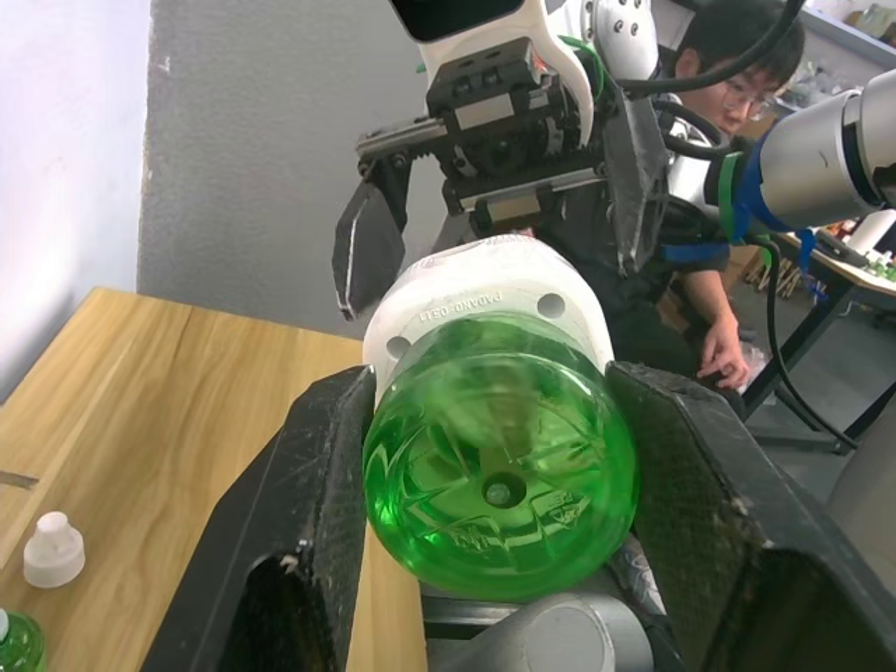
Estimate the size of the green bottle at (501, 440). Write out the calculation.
True span ≈ 4.6 cm
Edges: (501, 314), (501, 599)
Span in the image = 599 - 314 = 285 px
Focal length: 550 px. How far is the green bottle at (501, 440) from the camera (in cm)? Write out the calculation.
Depth = focal length * true span / span in the image = 550 * 4.6 / 285 = 8.9 cm
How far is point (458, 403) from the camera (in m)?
0.080
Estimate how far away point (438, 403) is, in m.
0.081
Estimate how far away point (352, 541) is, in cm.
7.3
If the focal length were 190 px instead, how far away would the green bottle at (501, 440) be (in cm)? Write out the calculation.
Depth = focal length * true span / span in the image = 190 * 4.6 / 285 = 3.1 cm
